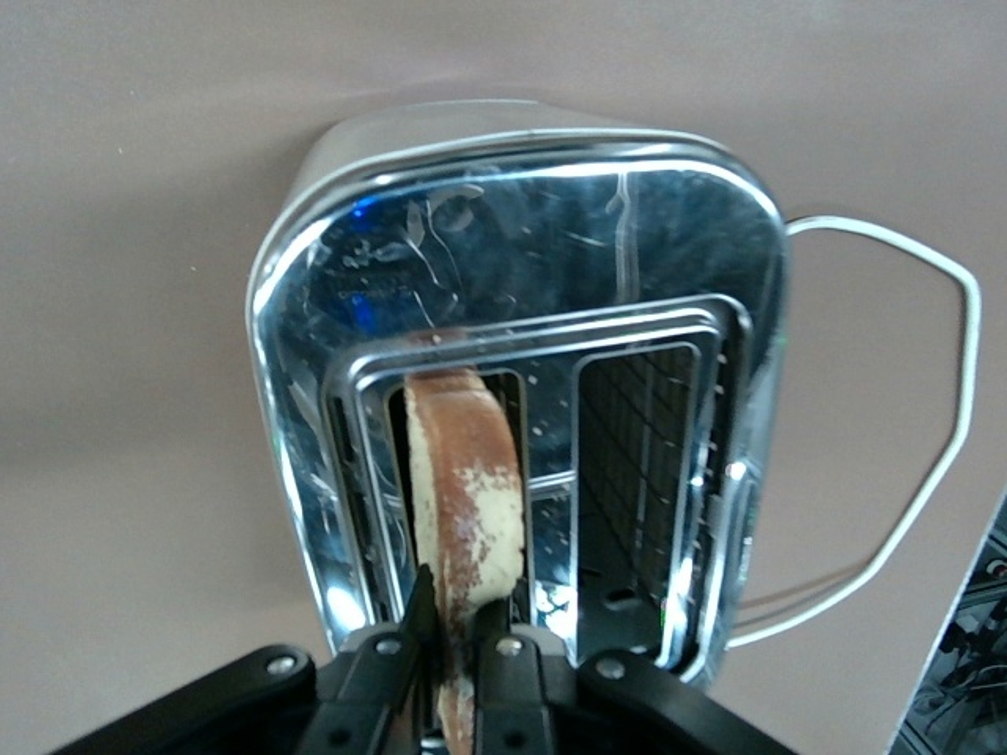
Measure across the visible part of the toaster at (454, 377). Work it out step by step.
Physical size: about 15.2 cm
Opposite edges: (254, 358), (772, 409)
Size in the image = sqrt((772 - 254)^2 + (409 - 358)^2) = 521 px
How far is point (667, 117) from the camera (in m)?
0.322
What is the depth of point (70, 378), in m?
0.311
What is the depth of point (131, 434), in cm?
33.2
